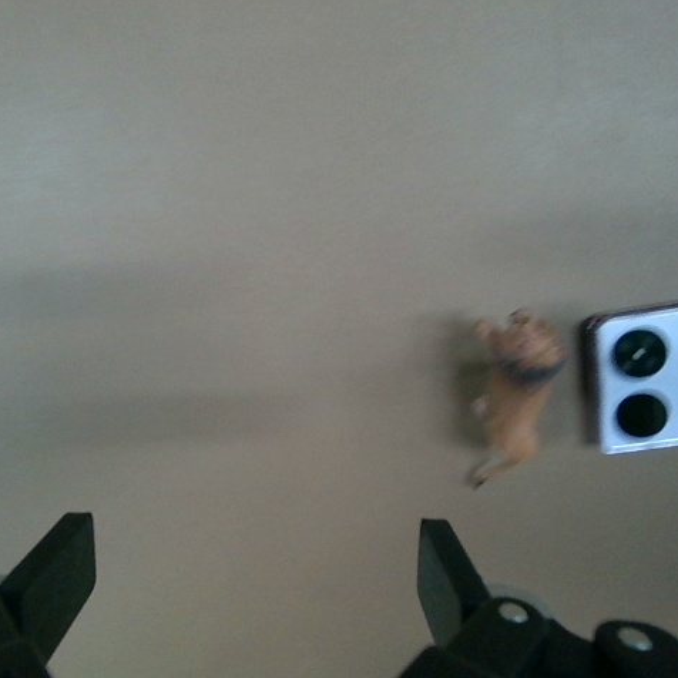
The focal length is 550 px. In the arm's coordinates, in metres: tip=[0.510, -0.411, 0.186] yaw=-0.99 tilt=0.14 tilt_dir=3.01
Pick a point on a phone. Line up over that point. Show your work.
Phone: at (655, 361)
Where the gripper would land: (303, 378)
Offset right in the image ≈ 0.207 m
Offset up in the image ≈ 0.017 m
Image right, in the arm's axes = (cos(yaw), sin(yaw)) = (cos(-0.99), sin(-0.99)) = (0.549, -0.836)
Image up, in the arm's axes = (-sin(yaw), cos(yaw)) = (0.836, 0.549)
Move = offset right × image right + offset up × image up = 0.207 × (0.549, -0.836) + 0.017 × (0.836, 0.549) = (0.128, -0.164) m
New position = tip + move = (0.510, -0.411) + (0.128, -0.164) = (0.638, -0.575) m
Length of the move = √(0.128² + (-0.164)²) = 0.208 m
Lined up to begin with (within 0.02 m)? 0.208 ≥ 0.02, so no
